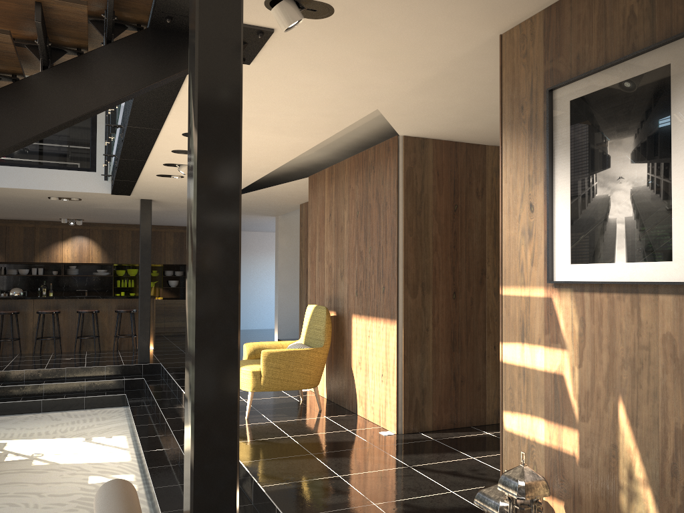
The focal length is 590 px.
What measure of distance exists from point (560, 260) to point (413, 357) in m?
2.82

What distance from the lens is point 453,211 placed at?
556 centimetres

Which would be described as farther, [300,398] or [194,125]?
[300,398]

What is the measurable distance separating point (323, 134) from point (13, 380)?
6560 millimetres

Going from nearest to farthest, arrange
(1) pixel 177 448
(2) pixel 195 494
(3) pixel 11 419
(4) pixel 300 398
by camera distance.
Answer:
(2) pixel 195 494 → (1) pixel 177 448 → (4) pixel 300 398 → (3) pixel 11 419

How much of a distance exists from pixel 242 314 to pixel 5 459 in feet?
32.7

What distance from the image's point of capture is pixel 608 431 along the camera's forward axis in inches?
97.0

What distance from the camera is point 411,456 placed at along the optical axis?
4.64 meters

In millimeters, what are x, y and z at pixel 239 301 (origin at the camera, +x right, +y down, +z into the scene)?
(-387, 140, 2237)

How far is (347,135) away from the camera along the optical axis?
6.71 m

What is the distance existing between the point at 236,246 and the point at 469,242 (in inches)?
148

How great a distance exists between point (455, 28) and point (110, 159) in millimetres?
5211

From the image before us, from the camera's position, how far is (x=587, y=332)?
2.57 m

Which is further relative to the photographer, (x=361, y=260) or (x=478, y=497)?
(x=361, y=260)

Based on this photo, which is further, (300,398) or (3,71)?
(300,398)

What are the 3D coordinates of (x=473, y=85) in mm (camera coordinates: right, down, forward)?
(886, -1205, 3978)

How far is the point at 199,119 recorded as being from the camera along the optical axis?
2191mm

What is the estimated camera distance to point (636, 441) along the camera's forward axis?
2.34 m

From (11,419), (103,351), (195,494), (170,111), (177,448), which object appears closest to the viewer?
(195,494)

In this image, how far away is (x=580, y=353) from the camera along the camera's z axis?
103 inches

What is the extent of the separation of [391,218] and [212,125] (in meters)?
3.37

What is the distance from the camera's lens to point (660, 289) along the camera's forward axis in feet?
7.37

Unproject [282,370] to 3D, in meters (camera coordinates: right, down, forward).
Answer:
(-0.60, 1.07, 5.97)
